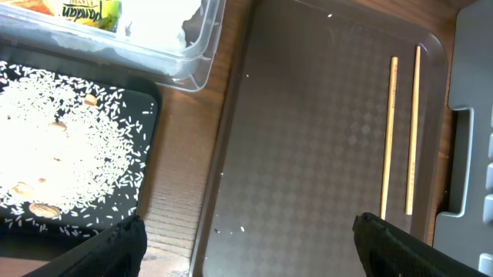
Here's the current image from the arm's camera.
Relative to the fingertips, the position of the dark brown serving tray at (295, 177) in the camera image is higher.
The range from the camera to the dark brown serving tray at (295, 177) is 31.6 cm.
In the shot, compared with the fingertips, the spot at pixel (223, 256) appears lower.
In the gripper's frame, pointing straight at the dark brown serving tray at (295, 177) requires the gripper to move down.
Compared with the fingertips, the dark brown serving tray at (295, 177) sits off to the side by 5.9 cm right.
